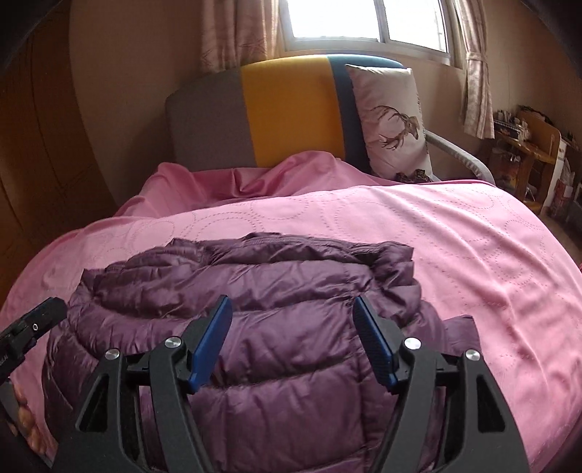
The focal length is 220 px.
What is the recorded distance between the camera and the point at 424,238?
282 mm

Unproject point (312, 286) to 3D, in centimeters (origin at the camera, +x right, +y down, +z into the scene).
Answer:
(1.7, 3.5, 18.1)

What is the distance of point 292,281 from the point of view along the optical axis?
0.616 ft

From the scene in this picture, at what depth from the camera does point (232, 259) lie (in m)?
0.23

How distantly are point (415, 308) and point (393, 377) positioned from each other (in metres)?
0.11

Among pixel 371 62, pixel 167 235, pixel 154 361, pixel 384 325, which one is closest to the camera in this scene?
pixel 154 361

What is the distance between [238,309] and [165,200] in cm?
72.9

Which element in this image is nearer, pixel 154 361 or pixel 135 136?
pixel 154 361

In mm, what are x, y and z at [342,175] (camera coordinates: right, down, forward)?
(184, -241, 757)

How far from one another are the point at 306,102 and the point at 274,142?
0.22m

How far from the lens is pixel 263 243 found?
0.746 feet

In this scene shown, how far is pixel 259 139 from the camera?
2.807 ft

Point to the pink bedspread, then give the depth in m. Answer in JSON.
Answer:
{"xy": [455, 237], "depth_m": 0.269}

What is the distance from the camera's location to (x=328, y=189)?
0.73 m

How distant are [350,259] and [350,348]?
0.08m

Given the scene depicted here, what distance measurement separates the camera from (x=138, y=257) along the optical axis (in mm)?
247

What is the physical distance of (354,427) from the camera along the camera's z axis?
10.1 cm

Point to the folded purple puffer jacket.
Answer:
(276, 328)

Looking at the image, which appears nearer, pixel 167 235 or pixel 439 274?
pixel 439 274
